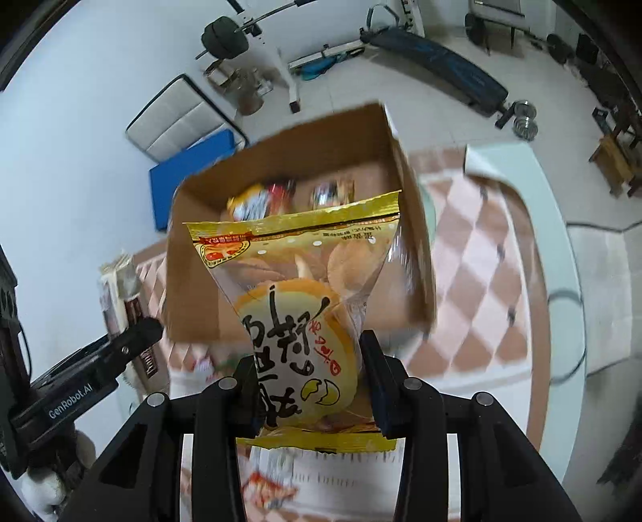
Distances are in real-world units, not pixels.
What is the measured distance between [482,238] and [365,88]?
1.451 m

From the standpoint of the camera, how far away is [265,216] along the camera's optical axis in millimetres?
338

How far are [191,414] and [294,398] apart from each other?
4.2cm

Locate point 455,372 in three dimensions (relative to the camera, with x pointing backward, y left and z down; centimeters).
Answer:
(-25.7, -16.8, 12.4)

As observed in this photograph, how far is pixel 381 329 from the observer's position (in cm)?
28.8

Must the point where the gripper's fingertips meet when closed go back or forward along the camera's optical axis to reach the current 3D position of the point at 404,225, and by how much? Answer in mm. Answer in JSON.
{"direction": "forward", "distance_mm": 169}

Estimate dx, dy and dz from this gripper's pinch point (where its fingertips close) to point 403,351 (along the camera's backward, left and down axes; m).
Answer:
(-0.156, -0.102, 0.062)

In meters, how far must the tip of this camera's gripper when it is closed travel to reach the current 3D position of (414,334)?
0.197

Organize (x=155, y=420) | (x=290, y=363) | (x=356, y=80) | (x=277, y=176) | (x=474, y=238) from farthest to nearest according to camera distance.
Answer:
1. (x=356, y=80)
2. (x=277, y=176)
3. (x=474, y=238)
4. (x=290, y=363)
5. (x=155, y=420)

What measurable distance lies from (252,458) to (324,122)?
523mm

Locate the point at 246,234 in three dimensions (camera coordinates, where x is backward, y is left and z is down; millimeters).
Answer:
(-113, 35, -18)

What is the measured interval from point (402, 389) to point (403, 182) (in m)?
0.251

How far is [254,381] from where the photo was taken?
0.278 feet

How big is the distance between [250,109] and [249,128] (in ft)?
0.701

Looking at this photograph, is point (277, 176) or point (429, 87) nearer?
point (277, 176)

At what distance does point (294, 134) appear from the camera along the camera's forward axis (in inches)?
10.52

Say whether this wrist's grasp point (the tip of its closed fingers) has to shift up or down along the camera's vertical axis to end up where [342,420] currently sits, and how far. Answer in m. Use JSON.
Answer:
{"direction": "down", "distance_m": 0.031}

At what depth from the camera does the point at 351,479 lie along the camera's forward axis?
0.272m

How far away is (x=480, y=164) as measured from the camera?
10.29 inches

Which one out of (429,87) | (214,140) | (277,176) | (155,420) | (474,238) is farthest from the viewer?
(429,87)

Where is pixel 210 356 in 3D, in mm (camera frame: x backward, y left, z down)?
(-400, 201, 154)

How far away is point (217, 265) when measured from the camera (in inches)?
4.21

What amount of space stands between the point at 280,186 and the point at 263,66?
181.3 centimetres

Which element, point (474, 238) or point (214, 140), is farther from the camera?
point (214, 140)

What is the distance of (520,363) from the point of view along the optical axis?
0.738ft

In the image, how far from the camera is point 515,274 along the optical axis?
24.6 centimetres

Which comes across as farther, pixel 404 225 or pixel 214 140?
pixel 214 140
